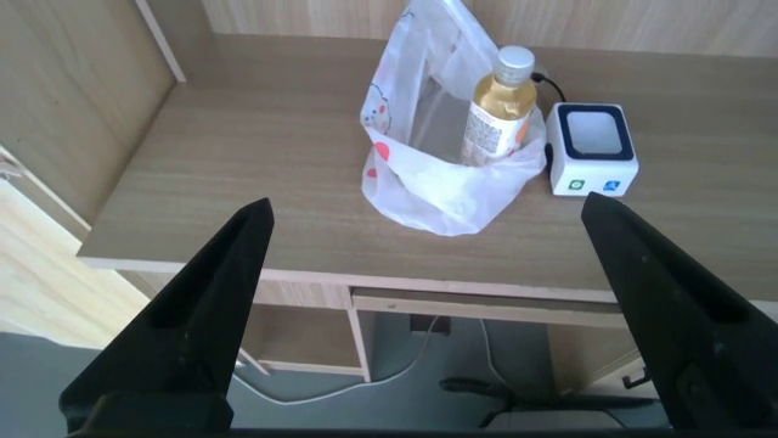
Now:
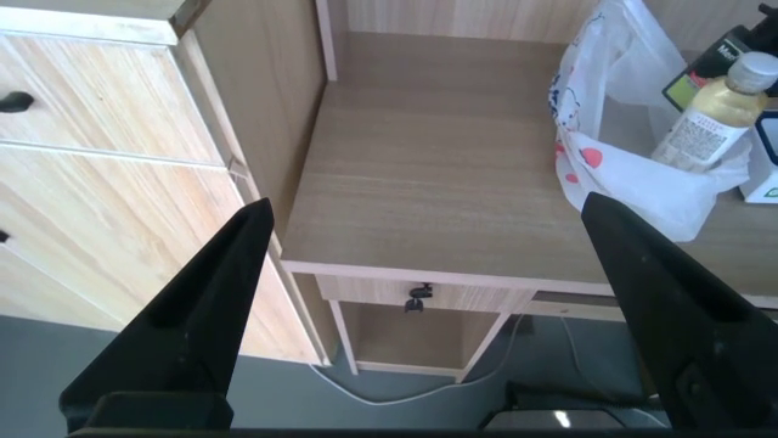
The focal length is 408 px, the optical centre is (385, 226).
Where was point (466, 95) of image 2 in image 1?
[310, 94]
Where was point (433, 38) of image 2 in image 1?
[296, 39]
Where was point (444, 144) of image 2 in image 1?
[272, 141]
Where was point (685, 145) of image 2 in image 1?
[475, 138]
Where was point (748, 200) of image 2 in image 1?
[555, 192]
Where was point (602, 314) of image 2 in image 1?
[430, 308]
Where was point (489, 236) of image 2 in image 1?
[287, 231]
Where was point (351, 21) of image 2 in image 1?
[213, 23]
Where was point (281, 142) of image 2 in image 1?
[93, 142]
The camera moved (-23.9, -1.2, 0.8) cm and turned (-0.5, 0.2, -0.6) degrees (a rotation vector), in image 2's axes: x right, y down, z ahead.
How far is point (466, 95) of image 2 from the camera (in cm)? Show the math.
In image 1: (310, 94)
Lens distortion: small
Corrected for the turn = (310, 94) rotated by (0.5, -0.2, 0.6) degrees = (310, 89)
Disparity in x = 310 - 466 = -156 px
Pixels from centre = 310 - 385 = -75 px
Depth = (focal length * move right - pixels from centre * move ahead) / disparity = (408 * (-23.9) - (-75) * 0.8) / (-156) = (-9751.2 - (-60)) / (-156) = -9691.2 / (-156) = 62.1 cm
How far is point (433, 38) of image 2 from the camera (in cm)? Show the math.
In image 1: (296, 39)
Lens distortion: small
Corrected for the turn = (296, 39) rotated by (0.5, -0.2, 0.6) degrees = (296, 34)
Disparity in x = 296 - 433 = -137 px
Pixels from centre = 296 - 385 = -89 px
Depth = (focal length * move right - pixels from centre * move ahead) / disparity = (408 * (-23.9) - (-89) * 0.8) / (-137) = (-9751.2 - (-71.2)) / (-137) = -9680 / (-137) = 70.7 cm
